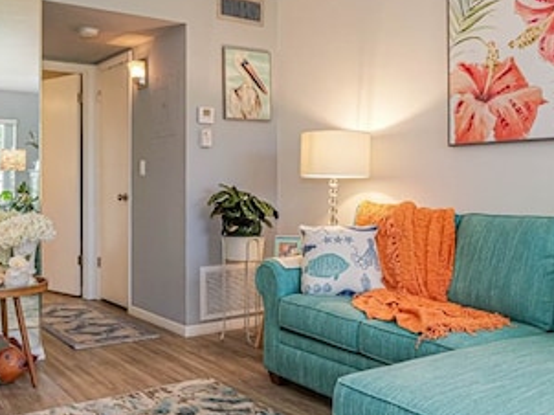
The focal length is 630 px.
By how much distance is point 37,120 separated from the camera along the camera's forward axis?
3.70 m

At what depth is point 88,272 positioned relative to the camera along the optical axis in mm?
5512

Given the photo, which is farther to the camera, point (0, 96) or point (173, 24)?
point (173, 24)

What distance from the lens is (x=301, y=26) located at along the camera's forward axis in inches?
174

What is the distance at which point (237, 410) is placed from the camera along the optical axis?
2873mm

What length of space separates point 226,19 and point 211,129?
776 mm

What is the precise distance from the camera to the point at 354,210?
160 inches

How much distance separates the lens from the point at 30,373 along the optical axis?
3.16 m

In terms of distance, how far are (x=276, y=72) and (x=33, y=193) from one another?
6.33ft

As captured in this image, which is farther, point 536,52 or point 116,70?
point 116,70

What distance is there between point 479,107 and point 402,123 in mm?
531

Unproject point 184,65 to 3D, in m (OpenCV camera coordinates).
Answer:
(-0.63, -0.96, 4.24)

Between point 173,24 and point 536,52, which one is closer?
point 536,52

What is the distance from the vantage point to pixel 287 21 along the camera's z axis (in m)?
4.56

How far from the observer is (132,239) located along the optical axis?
495cm

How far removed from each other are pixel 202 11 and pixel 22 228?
197cm

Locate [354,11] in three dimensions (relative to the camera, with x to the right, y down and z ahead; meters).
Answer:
(0.48, -1.23, 4.01)

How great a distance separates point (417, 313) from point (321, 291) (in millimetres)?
588

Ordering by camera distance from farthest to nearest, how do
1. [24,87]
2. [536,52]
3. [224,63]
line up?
[224,63]
[24,87]
[536,52]

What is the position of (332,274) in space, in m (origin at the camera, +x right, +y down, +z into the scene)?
(0.27, 0.33, 3.13)

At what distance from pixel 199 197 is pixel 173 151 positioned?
1.25 feet

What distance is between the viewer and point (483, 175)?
10.9 feet

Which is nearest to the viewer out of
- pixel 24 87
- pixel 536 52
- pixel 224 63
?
pixel 536 52
